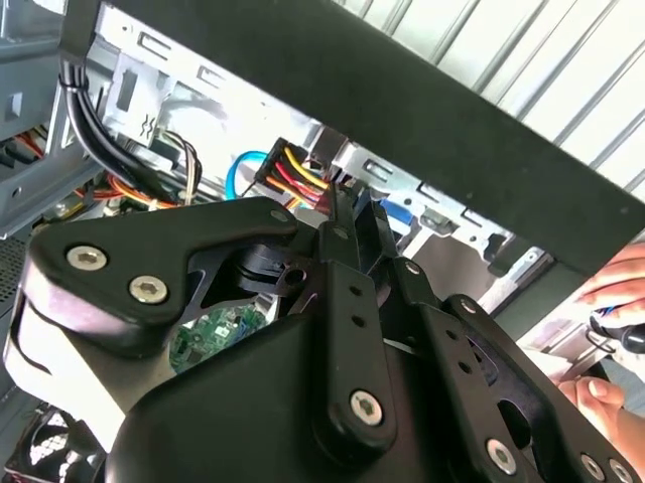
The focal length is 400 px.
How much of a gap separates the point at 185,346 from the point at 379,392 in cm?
40.8

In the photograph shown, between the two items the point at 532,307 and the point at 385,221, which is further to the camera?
the point at 532,307

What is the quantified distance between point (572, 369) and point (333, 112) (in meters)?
0.445

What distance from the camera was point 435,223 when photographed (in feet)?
0.588

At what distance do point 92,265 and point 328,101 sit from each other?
9.7 centimetres

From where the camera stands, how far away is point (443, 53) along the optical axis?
0.934 ft

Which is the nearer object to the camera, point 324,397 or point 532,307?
point 324,397

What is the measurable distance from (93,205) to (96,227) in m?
0.301

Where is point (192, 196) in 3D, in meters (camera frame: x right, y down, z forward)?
(-0.091, -0.030, 0.282)

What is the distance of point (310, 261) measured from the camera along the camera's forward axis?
0.372 feet

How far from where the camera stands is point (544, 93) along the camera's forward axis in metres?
0.296

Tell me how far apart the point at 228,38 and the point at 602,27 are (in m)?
0.277

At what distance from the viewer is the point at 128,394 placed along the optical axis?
0.064 meters

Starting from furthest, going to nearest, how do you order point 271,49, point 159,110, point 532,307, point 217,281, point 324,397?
point 159,110 > point 532,307 > point 271,49 > point 217,281 > point 324,397

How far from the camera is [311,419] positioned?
0.214 ft

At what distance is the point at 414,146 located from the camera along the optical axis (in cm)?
14.5

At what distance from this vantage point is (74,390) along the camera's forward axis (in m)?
0.071

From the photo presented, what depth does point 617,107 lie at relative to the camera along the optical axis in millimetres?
301

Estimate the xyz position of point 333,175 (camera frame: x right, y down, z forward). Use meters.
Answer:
(0.005, -0.027, 0.172)

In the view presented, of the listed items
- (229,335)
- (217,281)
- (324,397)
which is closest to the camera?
(324,397)

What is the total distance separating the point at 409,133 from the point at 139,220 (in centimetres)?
9.7

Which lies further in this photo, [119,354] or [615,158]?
[615,158]

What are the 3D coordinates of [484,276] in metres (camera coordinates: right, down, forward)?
(0.082, 0.019, 0.201)
